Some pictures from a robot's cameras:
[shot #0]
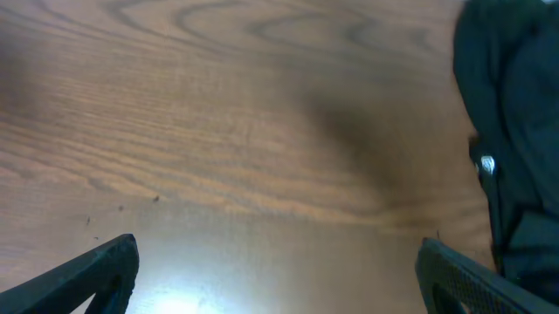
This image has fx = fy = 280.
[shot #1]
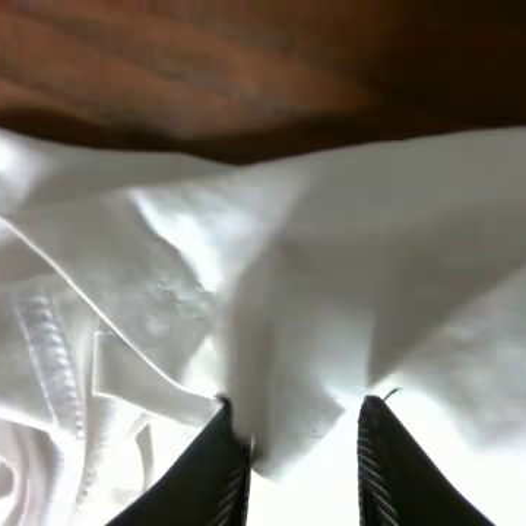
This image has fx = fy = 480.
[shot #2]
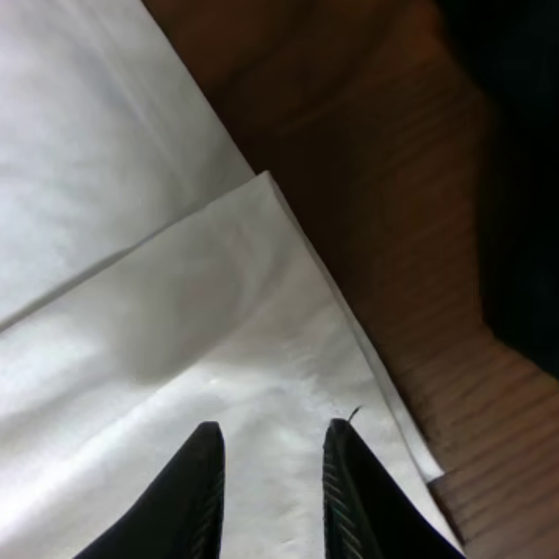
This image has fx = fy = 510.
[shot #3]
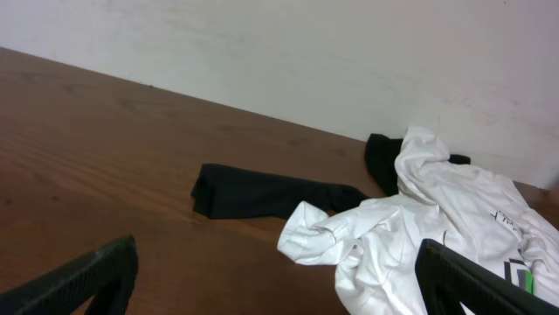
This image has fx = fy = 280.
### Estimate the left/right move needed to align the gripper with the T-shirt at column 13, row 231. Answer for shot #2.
79 millimeters left

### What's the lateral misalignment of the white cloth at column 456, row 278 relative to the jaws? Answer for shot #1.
40 millimeters right

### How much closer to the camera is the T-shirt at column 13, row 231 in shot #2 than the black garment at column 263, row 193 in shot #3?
209 millimeters

